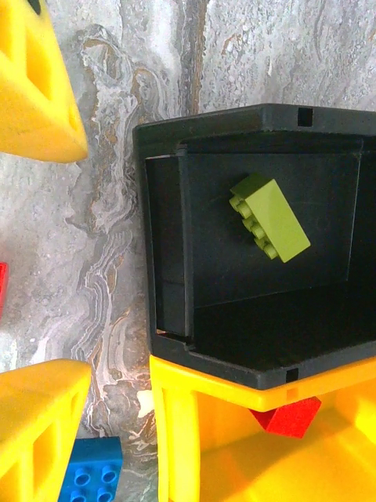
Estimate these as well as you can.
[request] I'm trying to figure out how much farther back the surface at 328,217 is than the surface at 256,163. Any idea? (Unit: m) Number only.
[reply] 0.030
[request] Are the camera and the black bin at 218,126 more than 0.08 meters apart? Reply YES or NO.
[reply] YES
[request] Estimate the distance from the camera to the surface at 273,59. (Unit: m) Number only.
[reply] 0.188
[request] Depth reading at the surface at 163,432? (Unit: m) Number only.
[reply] 0.181
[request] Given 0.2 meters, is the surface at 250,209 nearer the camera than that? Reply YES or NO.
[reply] YES
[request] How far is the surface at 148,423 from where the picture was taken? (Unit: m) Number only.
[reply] 0.218
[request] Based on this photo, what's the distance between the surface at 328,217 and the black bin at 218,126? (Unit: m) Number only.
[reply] 0.143
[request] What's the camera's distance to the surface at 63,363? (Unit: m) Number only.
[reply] 0.091
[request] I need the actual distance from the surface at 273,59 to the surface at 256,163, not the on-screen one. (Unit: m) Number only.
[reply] 0.063
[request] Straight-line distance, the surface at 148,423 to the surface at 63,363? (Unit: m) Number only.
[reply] 0.156
